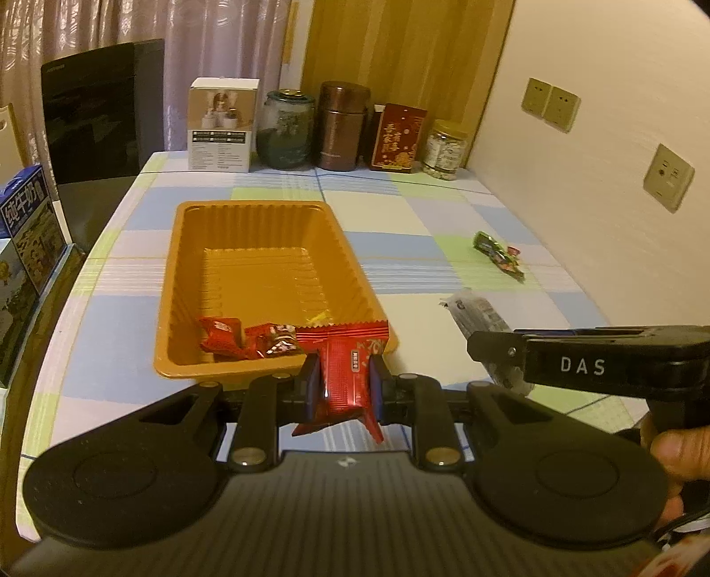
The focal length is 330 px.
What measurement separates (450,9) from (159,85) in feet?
2.77

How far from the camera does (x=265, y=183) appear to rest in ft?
2.02

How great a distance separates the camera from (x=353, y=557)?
3.6 centimetres

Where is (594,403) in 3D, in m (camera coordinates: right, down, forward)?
(0.341, 0.166, 0.335)

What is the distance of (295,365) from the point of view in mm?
257

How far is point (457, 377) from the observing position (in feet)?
1.15

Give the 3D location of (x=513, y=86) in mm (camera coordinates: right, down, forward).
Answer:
(427, -496, 658)

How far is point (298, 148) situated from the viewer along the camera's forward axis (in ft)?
2.15

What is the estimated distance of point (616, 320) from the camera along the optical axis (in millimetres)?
456

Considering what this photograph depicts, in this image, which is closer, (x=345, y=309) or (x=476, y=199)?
(x=345, y=309)

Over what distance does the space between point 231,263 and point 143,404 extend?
0.736ft

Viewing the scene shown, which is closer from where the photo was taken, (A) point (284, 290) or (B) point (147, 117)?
(A) point (284, 290)

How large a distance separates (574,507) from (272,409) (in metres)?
0.07

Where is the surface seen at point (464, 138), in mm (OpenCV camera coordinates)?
(296, -355, 734)

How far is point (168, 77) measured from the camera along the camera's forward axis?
3.769 feet

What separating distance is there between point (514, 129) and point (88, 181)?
1153mm

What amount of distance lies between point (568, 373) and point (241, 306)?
342 mm

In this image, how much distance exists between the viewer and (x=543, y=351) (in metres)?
0.12

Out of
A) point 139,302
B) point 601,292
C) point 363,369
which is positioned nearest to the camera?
point 363,369

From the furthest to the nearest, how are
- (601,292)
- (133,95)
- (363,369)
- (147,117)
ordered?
(147,117), (133,95), (601,292), (363,369)

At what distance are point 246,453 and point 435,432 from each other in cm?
4.2

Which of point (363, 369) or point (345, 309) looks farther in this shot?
point (345, 309)

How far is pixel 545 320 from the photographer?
45.0cm
